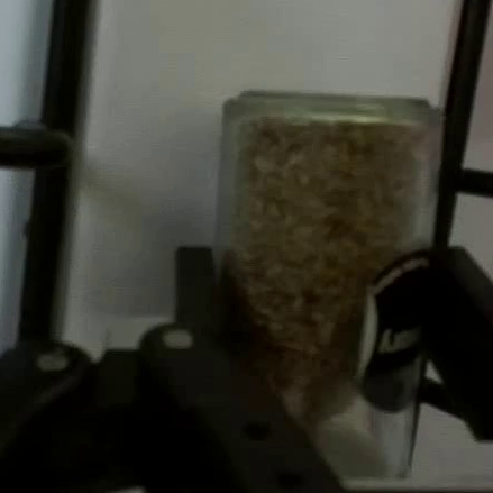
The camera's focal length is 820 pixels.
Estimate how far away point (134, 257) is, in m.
0.176
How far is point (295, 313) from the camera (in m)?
0.143
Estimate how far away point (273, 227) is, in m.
0.143
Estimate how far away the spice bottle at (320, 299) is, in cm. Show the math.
Real size ~ 5.9 cm
Edges: (314, 428), (332, 94)
Apparent size = sqrt((332 - 314)**2 + (428 - 94)**2) = 334 px
Distance from the camera = focal length * real size / apparent size = 820 * 5.9 / 334 = 14.5 cm
